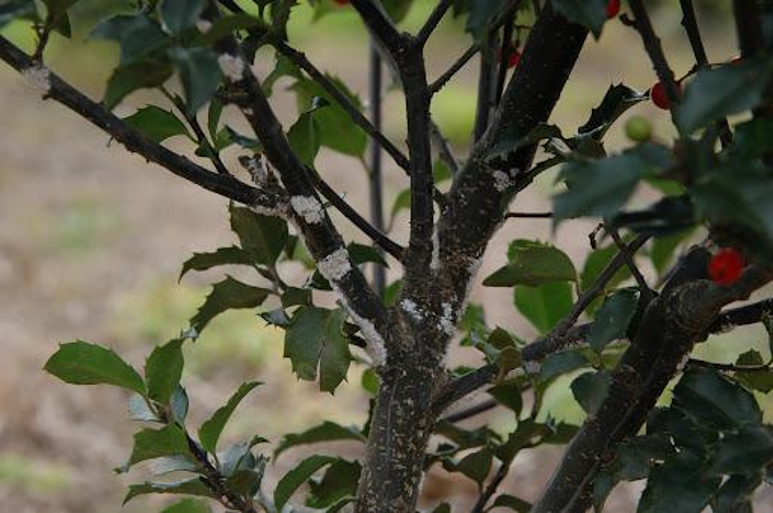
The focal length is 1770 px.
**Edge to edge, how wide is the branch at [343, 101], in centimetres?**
About 0.6 centimetres

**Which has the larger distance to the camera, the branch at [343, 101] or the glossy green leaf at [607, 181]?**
The branch

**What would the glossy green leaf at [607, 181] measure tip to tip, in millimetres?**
About 49 millimetres

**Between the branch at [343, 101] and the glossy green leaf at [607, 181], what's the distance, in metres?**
About 0.279 metres

